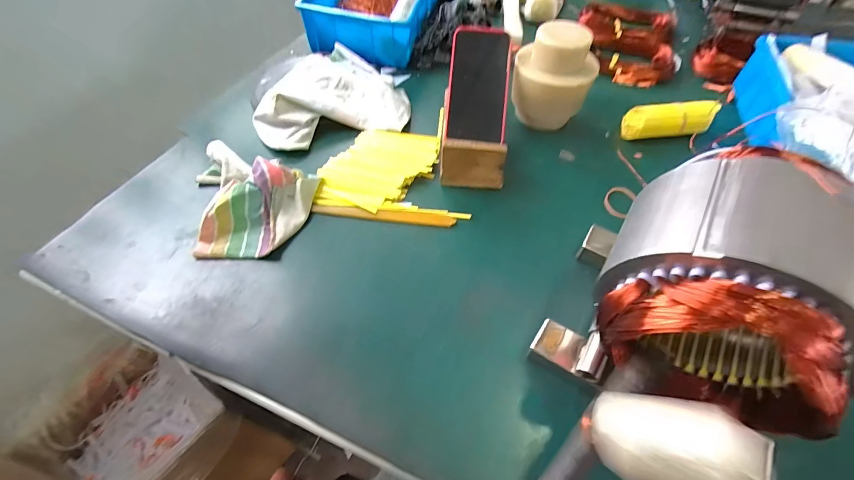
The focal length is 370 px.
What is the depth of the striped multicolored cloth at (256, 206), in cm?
46.6
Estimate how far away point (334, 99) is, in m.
0.573
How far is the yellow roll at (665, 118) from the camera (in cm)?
55.6
